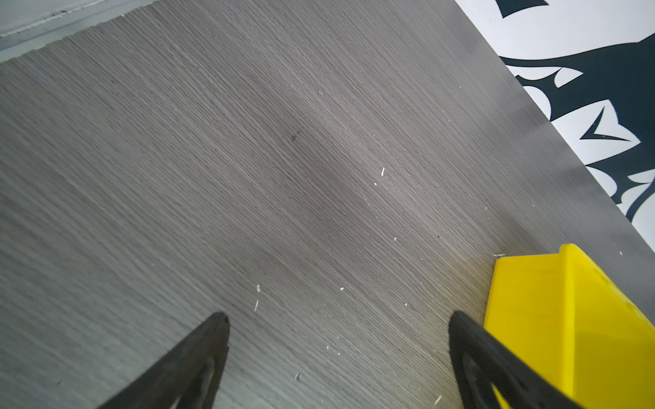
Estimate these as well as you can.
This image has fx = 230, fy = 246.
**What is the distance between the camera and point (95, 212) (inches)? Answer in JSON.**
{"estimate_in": 5.7}

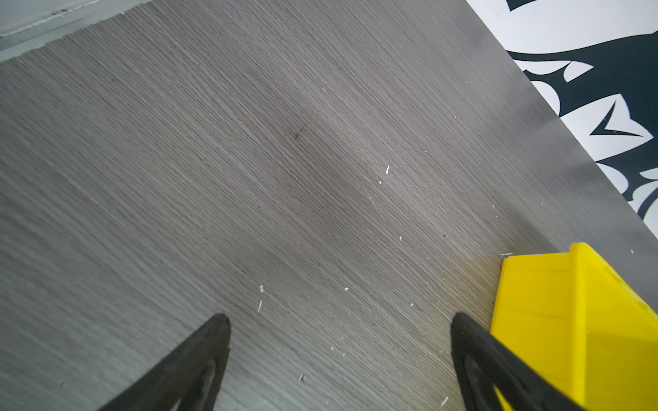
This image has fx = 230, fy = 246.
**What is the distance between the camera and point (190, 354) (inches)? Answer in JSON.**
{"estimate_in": 2.8}

